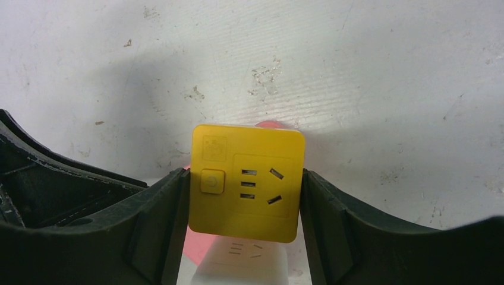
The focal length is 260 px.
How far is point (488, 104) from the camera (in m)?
0.173
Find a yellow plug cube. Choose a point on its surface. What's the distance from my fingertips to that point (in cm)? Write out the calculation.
Where the fingertips would meet: at (244, 173), depth ≈ 14.9 cm
Yellow plug cube: at (247, 158), depth ≈ 13.2 cm
Forward = object depth - fingertip depth = 13.2 - 14.9 = -1.7 cm
Right of the fingertips ≈ 0.2 cm
Down from the fingertips ≈ -1.0 cm
Total distance = √(forward² + right² + down²) = √((-1.7)² + 0.2² + (-1.0)²) = 2.0 cm
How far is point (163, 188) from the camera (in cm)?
10.7
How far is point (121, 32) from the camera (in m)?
0.269
